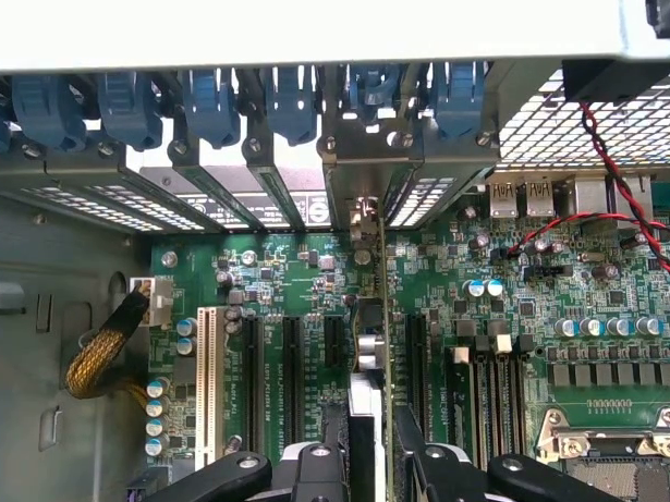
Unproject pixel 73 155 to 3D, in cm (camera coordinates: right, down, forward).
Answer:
(-7.1, -2.6, 11.5)

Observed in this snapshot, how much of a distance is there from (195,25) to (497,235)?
18.4 cm

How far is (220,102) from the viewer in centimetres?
10.2

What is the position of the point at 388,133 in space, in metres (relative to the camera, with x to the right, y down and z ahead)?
(0.014, -0.031, 0.115)

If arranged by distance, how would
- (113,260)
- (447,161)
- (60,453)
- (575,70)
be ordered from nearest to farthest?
(575,70) < (447,161) < (60,453) < (113,260)

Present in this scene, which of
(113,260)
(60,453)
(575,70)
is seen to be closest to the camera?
(575,70)

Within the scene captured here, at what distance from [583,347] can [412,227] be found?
4.16 inches

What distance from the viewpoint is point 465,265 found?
220 millimetres

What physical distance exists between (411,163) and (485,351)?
0.118 m

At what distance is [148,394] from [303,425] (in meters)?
0.078

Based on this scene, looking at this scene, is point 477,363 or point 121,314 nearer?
point 121,314

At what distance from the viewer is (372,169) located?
0.399 feet

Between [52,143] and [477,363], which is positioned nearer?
[52,143]

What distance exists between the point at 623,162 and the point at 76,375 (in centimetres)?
23.5

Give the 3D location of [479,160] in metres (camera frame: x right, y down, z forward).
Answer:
(0.039, -0.024, 0.115)

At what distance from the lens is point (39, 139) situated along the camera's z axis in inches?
4.20

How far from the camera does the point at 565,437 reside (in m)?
0.205

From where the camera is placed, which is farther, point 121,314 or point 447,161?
point 121,314

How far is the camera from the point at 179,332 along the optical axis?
21.1 centimetres

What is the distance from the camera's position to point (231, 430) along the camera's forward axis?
0.691 feet

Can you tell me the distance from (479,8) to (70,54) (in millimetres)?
72

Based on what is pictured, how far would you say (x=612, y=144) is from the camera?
161 mm

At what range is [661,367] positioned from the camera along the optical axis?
20.6 centimetres
